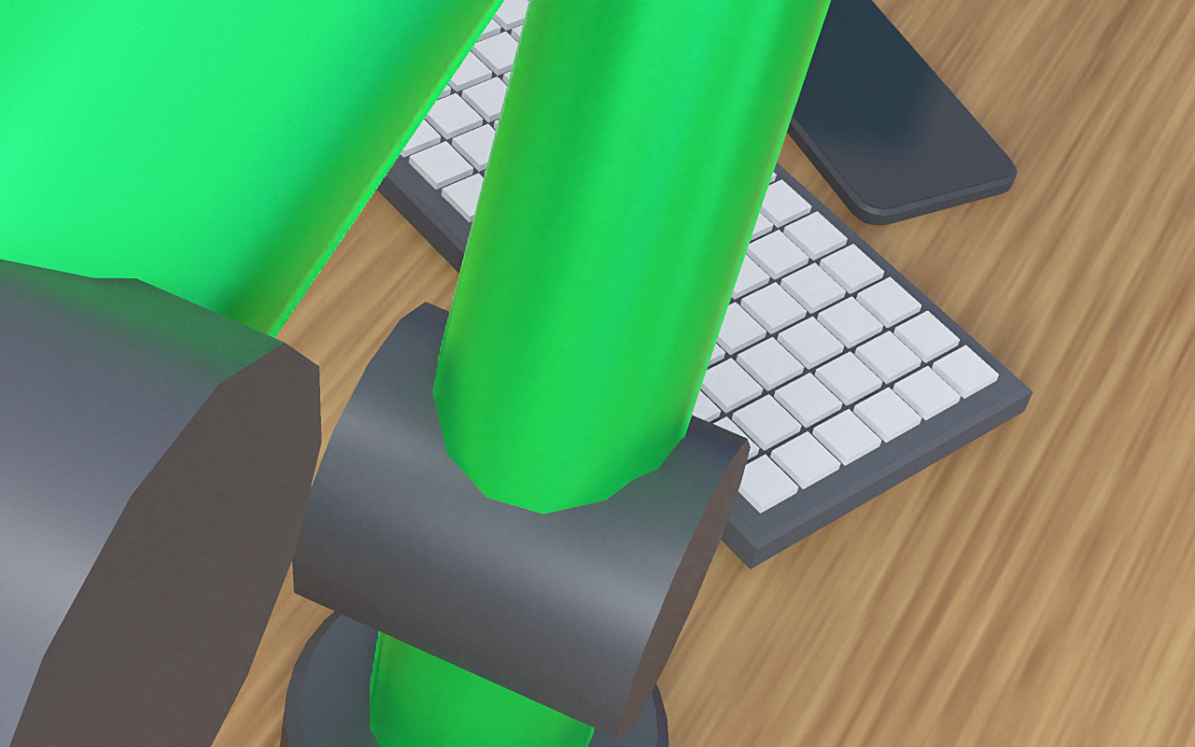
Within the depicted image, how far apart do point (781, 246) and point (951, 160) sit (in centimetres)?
9.9

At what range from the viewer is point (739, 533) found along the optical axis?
30.07 inches

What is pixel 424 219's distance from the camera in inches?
33.08

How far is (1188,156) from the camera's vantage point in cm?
95.1

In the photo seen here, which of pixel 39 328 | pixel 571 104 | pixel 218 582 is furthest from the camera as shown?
pixel 571 104

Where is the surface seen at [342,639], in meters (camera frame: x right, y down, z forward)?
(-0.072, 0.075, 0.681)

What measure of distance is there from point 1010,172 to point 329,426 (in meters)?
0.290

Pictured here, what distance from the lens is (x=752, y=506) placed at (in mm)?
769

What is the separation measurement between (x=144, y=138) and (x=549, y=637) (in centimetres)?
30.9

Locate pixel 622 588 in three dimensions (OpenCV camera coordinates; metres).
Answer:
(0.006, 0.050, 0.568)

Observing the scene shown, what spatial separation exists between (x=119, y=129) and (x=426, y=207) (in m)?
0.559

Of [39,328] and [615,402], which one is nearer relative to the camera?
[39,328]

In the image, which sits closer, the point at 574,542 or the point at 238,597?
the point at 238,597

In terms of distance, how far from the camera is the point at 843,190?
0.893 metres

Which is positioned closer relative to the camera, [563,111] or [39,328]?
[39,328]

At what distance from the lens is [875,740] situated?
73.2 centimetres

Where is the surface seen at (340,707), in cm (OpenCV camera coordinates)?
(-7.0, 9.1, 66.6)

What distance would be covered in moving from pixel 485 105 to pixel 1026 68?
0.235m

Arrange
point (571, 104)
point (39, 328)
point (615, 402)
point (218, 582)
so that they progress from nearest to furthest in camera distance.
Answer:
point (39, 328) → point (218, 582) → point (571, 104) → point (615, 402)

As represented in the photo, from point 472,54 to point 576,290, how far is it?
0.373 meters

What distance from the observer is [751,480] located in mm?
773

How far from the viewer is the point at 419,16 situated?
1.012ft

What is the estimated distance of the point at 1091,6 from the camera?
100.9 cm
